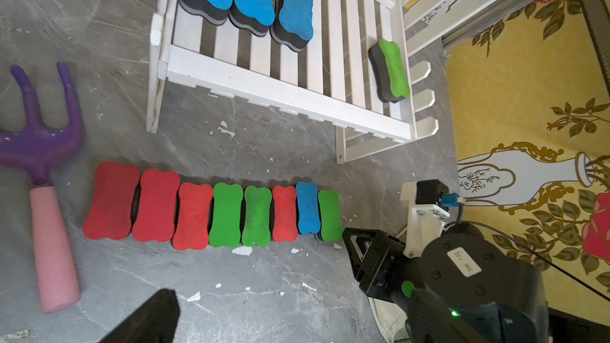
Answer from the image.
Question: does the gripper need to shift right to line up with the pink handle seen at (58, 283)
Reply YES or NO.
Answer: NO

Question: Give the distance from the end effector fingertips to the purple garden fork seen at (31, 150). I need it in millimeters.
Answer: Measured at the fingertips, my distance to the purple garden fork seen at (31, 150) is 283 millimeters.

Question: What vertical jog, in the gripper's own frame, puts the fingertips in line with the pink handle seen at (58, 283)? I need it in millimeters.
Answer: The TCP, moving up or down in the gripper frame to center on the pink handle seen at (58, 283), needs to go 93 millimeters down.

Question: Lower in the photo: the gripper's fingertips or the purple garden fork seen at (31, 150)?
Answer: In the photo, the gripper's fingertips appear lower than the purple garden fork seen at (31, 150).

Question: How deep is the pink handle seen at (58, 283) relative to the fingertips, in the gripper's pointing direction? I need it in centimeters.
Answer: Measured along the approach axis, the fingertips are short of the pink handle seen at (58, 283) by 8.3 centimeters.

